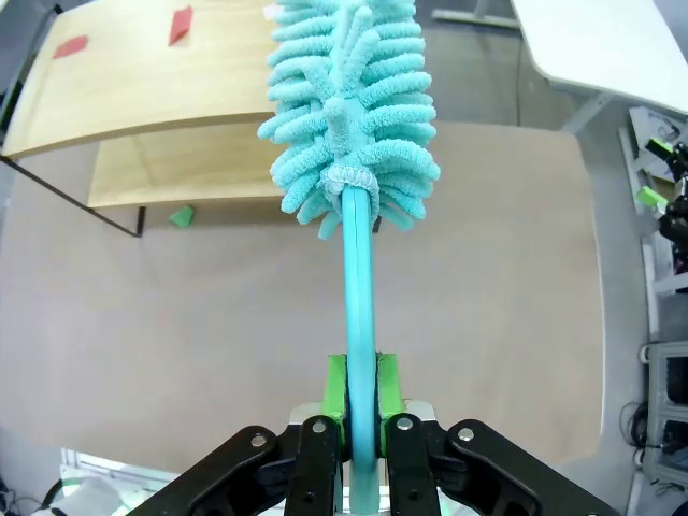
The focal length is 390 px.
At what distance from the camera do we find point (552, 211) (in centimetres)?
61.5

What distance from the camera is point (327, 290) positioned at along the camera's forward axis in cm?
58.9

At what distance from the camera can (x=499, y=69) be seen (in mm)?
1565

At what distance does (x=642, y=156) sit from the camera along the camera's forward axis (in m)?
1.50

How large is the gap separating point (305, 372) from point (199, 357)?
0.17 metres

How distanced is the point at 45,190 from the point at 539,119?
5.887 feet

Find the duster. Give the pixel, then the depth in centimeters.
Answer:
(349, 108), 12.0 centimeters

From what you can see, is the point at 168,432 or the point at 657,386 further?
the point at 657,386

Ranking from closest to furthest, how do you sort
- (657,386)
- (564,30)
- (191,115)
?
(191,115) < (564,30) < (657,386)

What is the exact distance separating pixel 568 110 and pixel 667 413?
1467mm

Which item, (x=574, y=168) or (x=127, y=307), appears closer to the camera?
(x=127, y=307)

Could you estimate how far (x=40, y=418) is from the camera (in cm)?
54.0

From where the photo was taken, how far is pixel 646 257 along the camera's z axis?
1.49 meters

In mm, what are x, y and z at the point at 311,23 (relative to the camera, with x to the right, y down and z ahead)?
(-14, -92, 128)

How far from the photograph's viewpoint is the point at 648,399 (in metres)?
1.33

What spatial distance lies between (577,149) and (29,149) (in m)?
0.84

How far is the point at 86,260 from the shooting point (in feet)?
1.96

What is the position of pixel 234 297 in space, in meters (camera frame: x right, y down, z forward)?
(-0.177, 0.050, 0.587)
